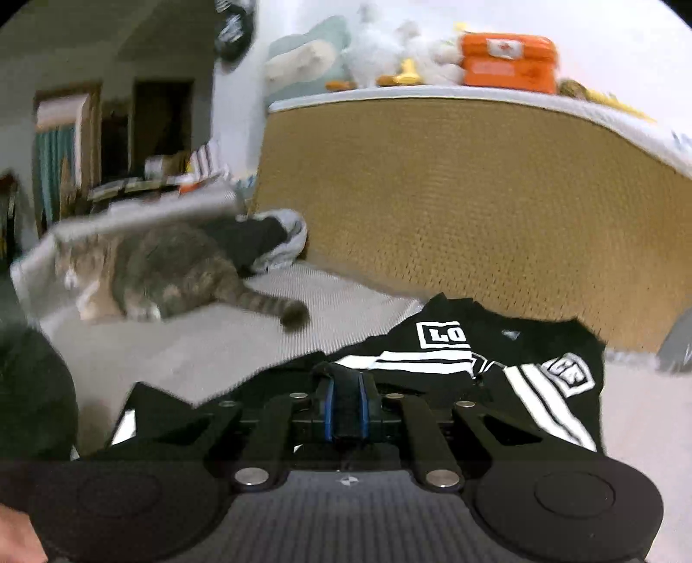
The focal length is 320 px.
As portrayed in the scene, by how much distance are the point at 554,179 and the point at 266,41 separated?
3.081 feet

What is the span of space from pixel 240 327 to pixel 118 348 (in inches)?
8.39

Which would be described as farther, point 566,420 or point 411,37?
point 411,37

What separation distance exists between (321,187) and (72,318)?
24.84 inches

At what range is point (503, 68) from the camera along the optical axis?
1.406 feet

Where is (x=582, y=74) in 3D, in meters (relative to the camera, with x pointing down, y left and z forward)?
(-0.492, -0.496, 0.418)

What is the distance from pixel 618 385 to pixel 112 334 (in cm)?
80.5

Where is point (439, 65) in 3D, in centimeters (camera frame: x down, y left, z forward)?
(-49.6, -18.6, 51.5)

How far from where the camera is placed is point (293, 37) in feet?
2.324

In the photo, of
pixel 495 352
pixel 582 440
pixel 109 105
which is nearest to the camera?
pixel 582 440

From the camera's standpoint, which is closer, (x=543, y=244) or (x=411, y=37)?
(x=543, y=244)

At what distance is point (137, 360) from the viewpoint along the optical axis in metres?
0.403

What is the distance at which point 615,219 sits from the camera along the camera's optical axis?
36.5 cm

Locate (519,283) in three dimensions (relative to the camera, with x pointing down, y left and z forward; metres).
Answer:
(-0.038, -0.285, 0.492)

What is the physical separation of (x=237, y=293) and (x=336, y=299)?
18.0cm

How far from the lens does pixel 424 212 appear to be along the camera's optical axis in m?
0.580

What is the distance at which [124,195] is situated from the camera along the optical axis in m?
0.755

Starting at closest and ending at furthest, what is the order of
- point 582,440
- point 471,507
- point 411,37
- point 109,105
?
point 471,507 → point 582,440 → point 411,37 → point 109,105

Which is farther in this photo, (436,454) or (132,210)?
(132,210)

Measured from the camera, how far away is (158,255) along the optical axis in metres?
0.494

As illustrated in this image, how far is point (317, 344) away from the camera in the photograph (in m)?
0.470

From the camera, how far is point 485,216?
1.671 ft

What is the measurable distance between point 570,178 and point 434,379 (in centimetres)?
38.5
